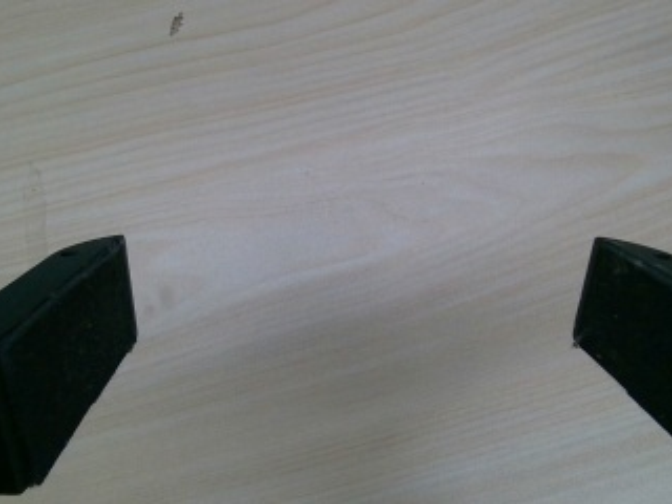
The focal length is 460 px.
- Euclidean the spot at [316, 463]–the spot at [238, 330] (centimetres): 5.9
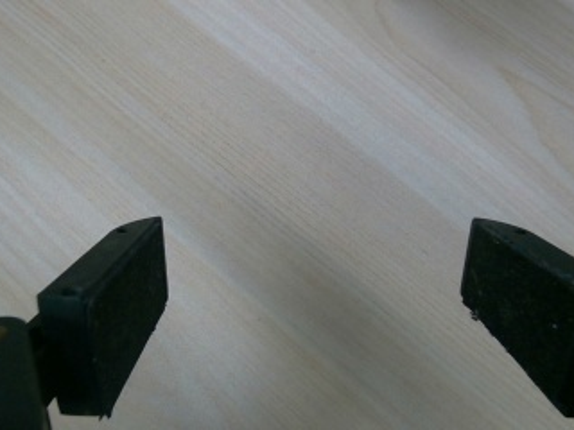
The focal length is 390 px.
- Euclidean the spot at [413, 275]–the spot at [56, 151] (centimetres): 16.5
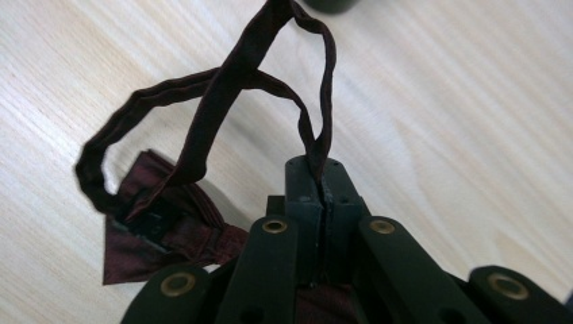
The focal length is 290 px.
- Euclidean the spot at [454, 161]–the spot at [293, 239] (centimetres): 12.9
